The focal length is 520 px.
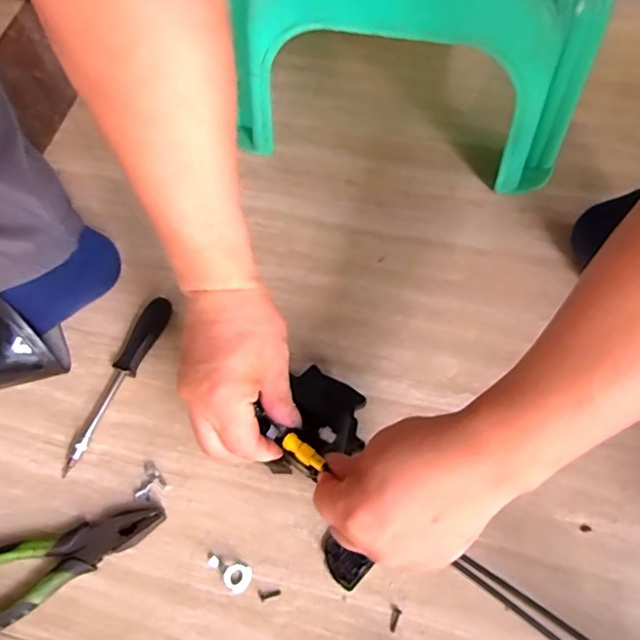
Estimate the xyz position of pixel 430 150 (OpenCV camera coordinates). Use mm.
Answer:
(124, -191, 588)

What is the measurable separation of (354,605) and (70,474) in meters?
0.256

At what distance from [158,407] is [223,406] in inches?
6.68

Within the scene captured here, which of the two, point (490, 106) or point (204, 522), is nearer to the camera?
point (204, 522)

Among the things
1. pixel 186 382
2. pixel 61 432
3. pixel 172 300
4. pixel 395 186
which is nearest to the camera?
pixel 186 382

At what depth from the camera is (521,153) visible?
51.0 centimetres

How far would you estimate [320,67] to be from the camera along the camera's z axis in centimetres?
65.0

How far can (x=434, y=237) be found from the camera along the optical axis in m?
0.533

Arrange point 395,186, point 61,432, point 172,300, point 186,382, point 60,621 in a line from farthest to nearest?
1. point 395,186
2. point 172,300
3. point 61,432
4. point 60,621
5. point 186,382

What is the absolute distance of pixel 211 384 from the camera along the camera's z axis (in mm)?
318

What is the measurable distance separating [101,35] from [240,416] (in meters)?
0.218

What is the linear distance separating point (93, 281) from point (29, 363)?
3.58 inches

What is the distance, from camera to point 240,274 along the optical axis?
12.98 inches

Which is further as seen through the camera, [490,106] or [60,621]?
[490,106]

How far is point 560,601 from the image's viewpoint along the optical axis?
0.394 m

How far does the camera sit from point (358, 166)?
0.583m

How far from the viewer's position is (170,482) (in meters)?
0.437

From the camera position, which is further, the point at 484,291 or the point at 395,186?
the point at 395,186

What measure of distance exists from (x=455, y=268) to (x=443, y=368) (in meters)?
0.106

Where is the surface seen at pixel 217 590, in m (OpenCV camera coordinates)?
(-0.079, 0.208, 0.401)

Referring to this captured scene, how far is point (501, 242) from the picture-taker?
1.717 feet

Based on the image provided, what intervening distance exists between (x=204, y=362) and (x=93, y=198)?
355 mm

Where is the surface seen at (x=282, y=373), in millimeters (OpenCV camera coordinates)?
(-26, 37, 358)
